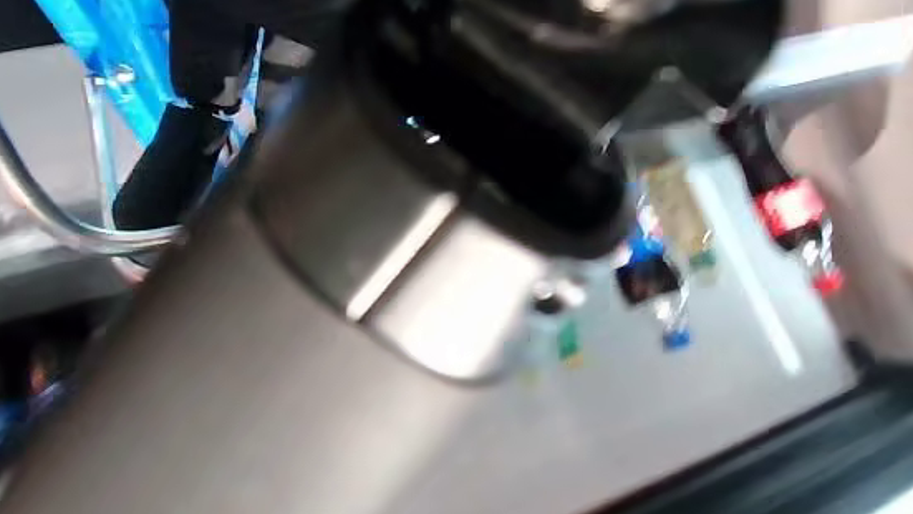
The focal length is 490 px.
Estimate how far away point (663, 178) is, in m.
0.678
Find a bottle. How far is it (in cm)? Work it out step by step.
Location: (789, 204)
Edge pixels: (759, 218), (813, 186)
Size in pixels = sqrt((813 - 759)^2 + (218 - 186)^2) = 63 px
True size: about 6.2 cm
Depth = focal length * true size / size in pixels = 490 * 6.2 / 63 = 48.2 cm
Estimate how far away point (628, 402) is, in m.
0.624
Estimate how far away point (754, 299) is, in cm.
69.4
